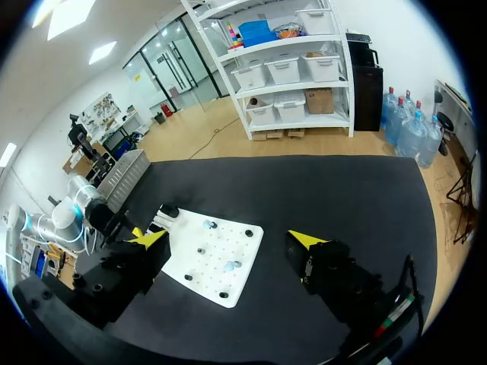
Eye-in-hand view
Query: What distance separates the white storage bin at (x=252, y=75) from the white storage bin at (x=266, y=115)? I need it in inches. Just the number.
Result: 17.2
